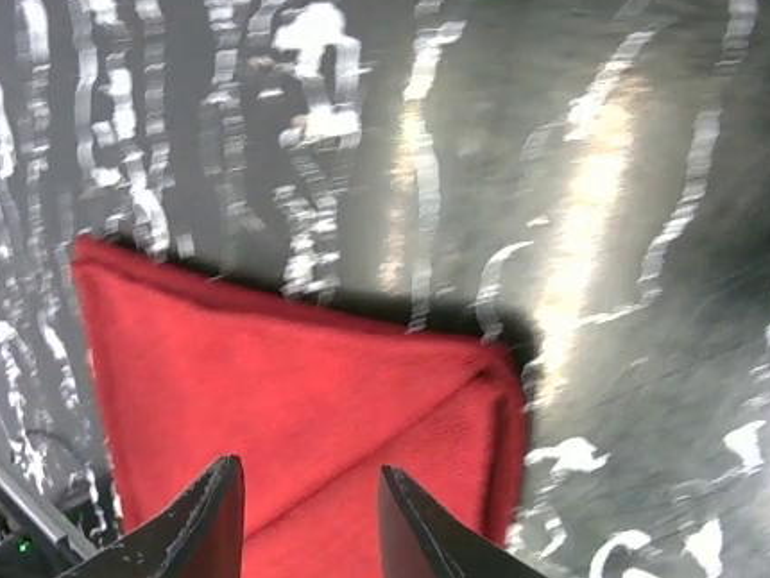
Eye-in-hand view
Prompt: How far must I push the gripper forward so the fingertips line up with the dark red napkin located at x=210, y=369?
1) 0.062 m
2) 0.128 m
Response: 2

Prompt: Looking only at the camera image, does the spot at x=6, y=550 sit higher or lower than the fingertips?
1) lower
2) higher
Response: 1

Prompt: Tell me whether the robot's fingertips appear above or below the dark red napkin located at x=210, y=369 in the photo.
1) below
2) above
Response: 1

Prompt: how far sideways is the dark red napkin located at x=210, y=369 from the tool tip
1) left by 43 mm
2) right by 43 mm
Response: 1

